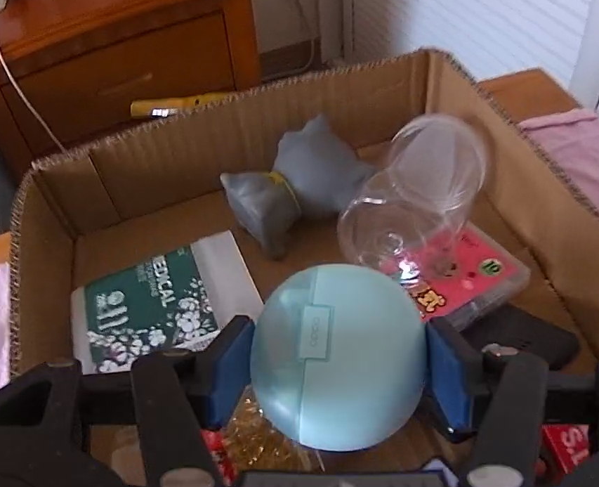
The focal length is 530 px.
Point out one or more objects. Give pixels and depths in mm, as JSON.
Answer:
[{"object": "white-and-green printed pack", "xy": [158, 301], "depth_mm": 211}]

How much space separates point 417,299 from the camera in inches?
9.15

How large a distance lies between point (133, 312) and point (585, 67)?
0.579 metres

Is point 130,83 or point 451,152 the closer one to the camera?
point 451,152

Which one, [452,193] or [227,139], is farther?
[227,139]

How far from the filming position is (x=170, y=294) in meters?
0.213

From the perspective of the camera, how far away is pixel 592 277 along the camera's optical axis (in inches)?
8.10

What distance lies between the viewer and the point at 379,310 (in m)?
0.138

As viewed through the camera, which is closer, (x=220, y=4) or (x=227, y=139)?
(x=227, y=139)

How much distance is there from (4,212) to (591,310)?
2.673ft

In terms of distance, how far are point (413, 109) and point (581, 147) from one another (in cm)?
12.6

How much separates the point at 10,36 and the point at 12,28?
0.100 feet

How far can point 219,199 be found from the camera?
310 millimetres

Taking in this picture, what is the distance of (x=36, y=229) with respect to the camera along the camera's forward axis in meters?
0.245

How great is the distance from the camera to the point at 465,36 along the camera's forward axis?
816 millimetres

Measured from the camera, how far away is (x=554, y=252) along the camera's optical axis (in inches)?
9.17

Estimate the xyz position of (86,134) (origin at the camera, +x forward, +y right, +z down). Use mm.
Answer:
(802, -355, -173)

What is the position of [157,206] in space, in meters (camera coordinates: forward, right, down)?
(0.303, -0.085, -0.021)
